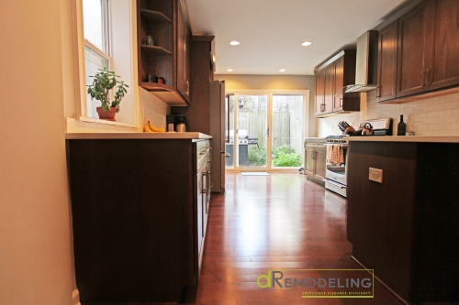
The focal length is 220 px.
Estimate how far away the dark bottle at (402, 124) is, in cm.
315.9
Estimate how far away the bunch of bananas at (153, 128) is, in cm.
217.0
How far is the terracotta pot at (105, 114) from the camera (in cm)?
158.8
